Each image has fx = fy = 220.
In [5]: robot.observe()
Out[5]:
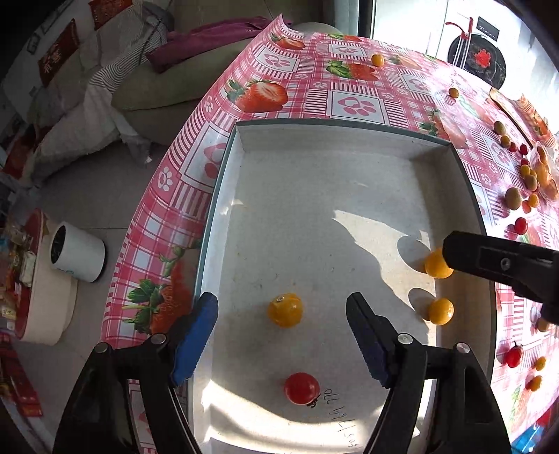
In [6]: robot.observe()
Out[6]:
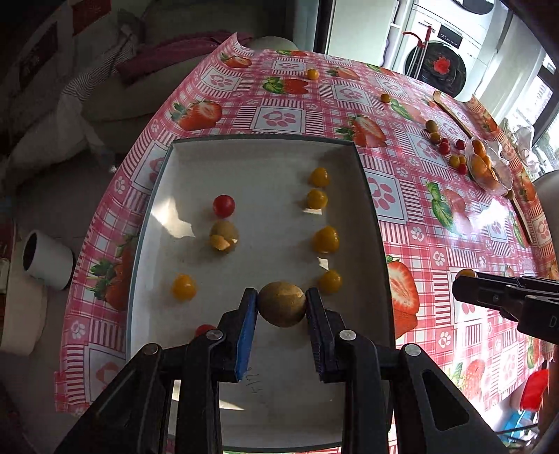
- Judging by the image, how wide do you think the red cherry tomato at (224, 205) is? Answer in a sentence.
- The red cherry tomato at (224, 205) has a width of 2.1 centimetres.
